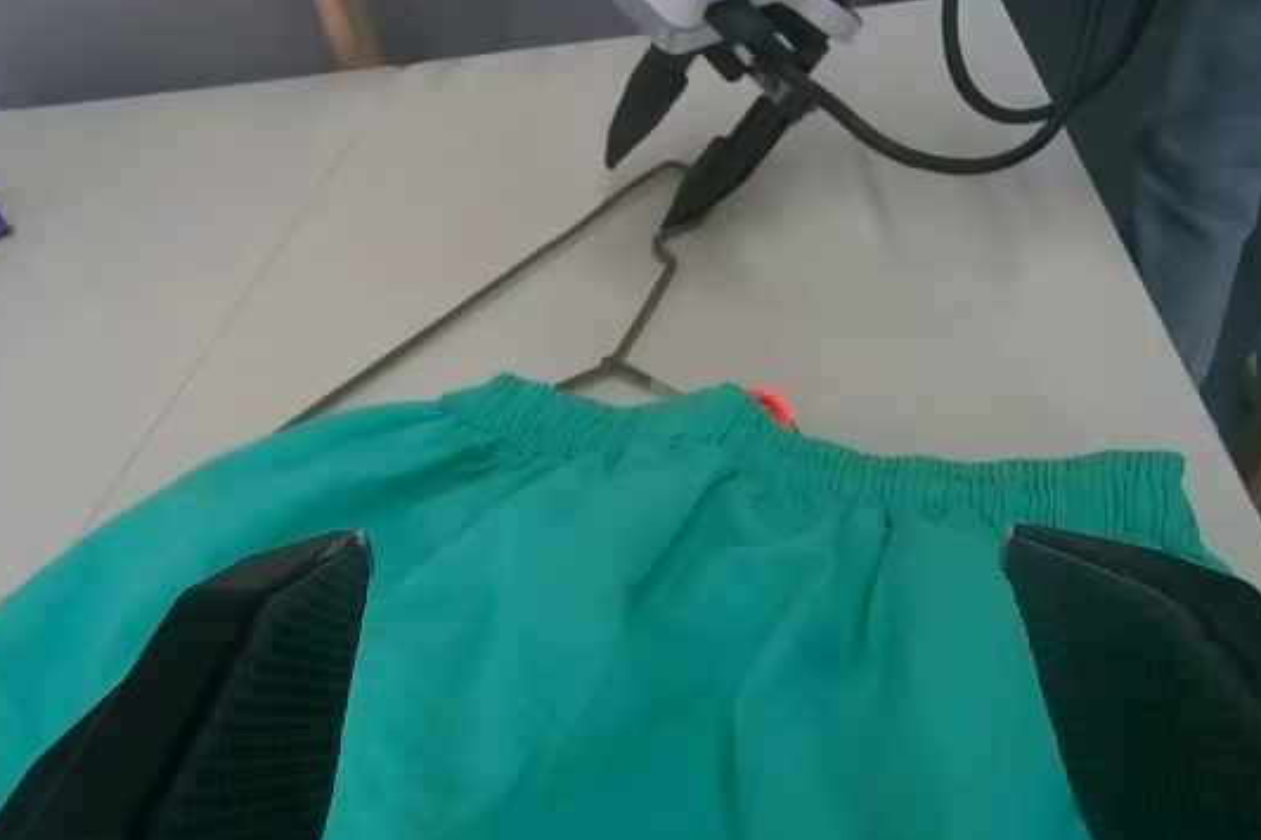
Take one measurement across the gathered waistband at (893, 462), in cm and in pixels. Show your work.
Physical span: about 22.4 cm
Endpoints: (451, 395), (1188, 507)
Apparent span = sqrt((1188 - 451)^2 + (507 - 395)^2) = 745 px
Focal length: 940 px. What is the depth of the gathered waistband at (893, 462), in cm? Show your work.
Distance = focal length * physical span / apparent span = 940 * 22.4 / 745 = 28.3 cm
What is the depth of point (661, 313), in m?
0.387
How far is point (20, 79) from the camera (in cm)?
76.4
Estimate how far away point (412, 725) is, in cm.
23.2
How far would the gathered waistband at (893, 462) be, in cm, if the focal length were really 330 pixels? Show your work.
Distance = focal length * physical span / apparent span = 330 * 22.4 / 745 = 9.9 cm
